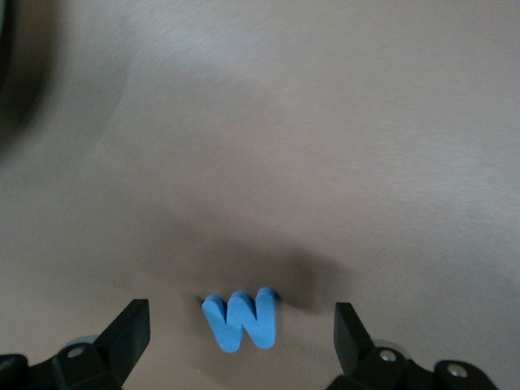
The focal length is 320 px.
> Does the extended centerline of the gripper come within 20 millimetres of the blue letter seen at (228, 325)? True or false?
true
